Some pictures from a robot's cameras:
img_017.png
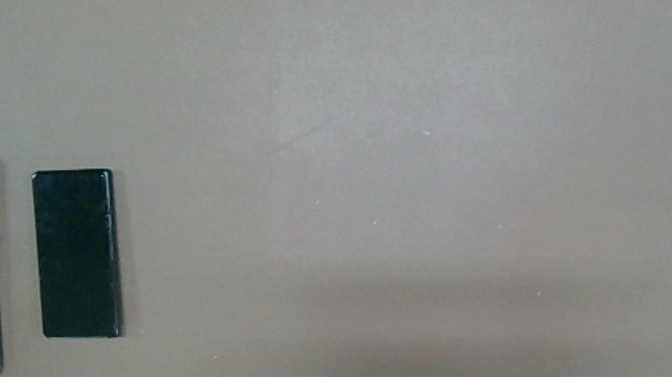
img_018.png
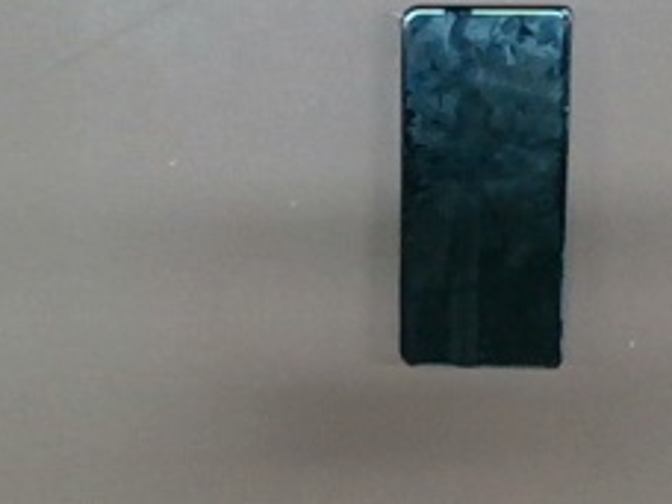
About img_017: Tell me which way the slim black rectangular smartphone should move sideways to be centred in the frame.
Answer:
right
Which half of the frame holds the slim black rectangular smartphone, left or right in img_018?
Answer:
right
